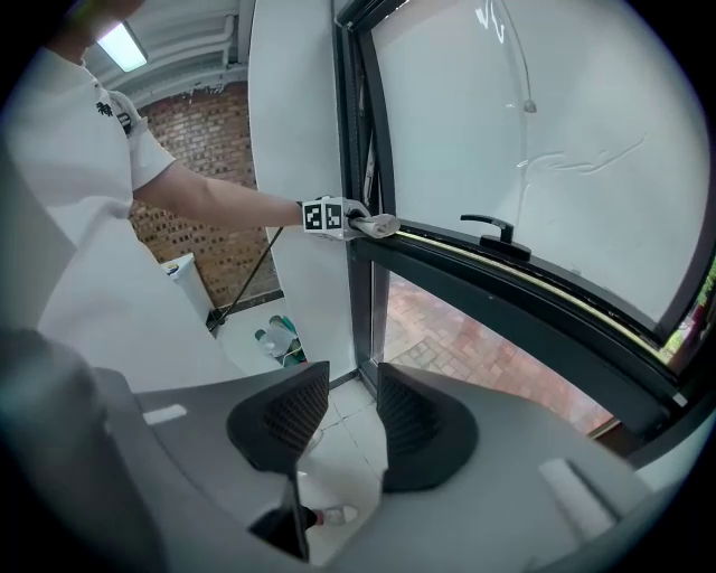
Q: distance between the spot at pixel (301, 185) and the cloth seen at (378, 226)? The distance is about 26.5 cm.
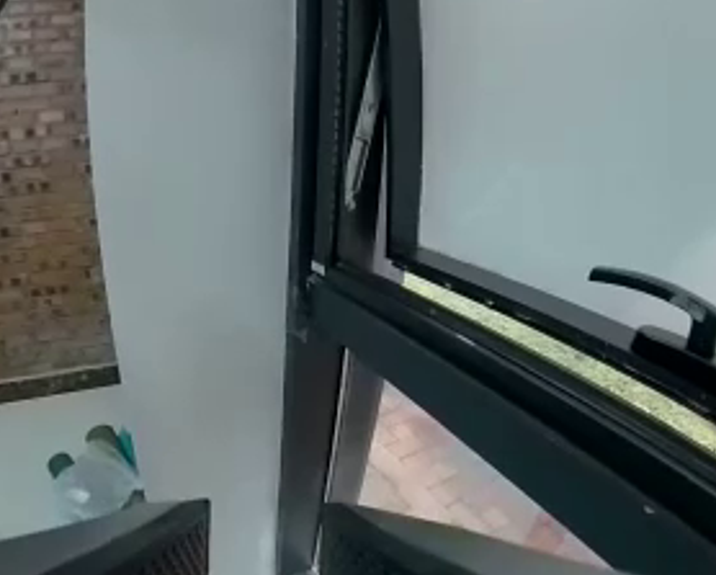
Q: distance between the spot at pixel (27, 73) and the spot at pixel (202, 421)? The distance is about 147.7 cm.
